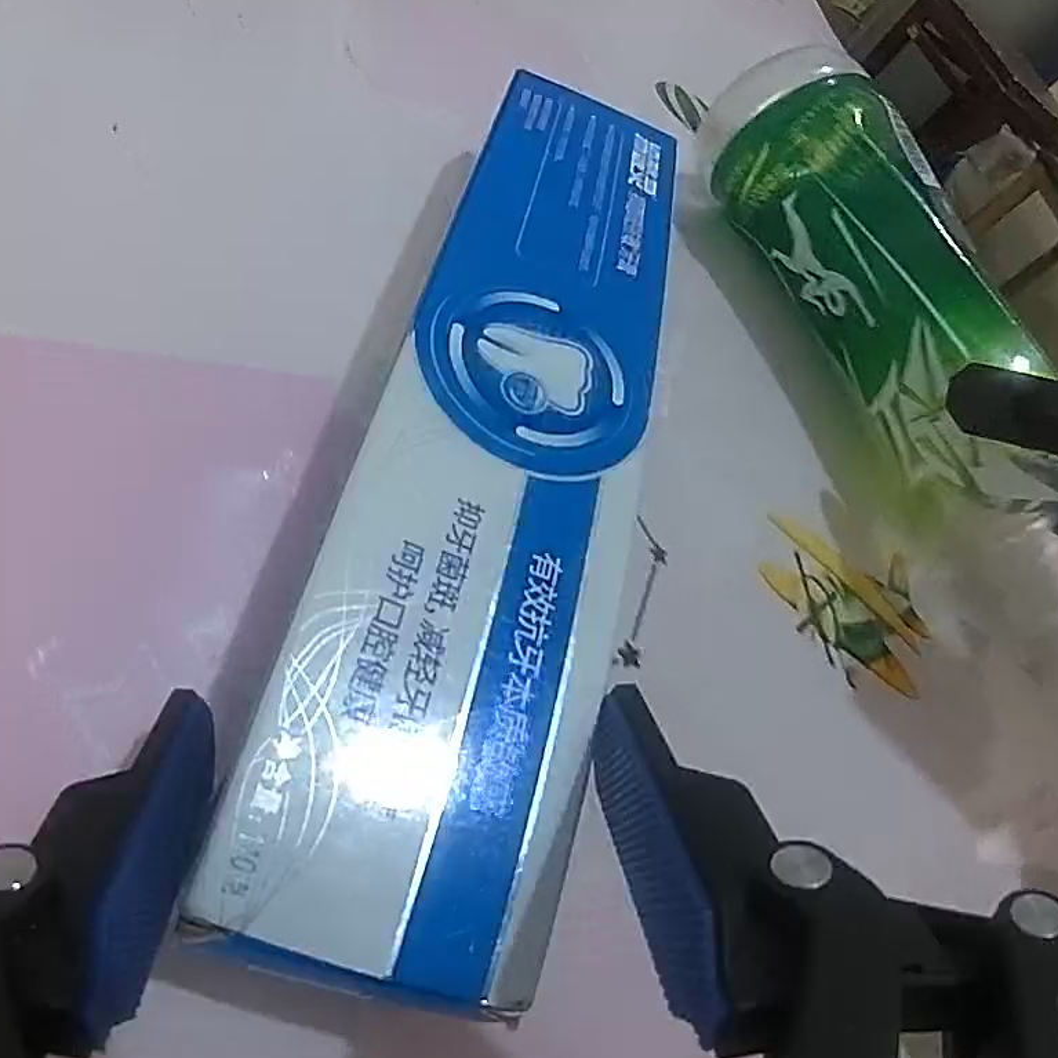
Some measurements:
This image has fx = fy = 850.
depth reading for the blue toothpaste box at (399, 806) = 10 cm
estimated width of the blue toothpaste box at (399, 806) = 4 cm
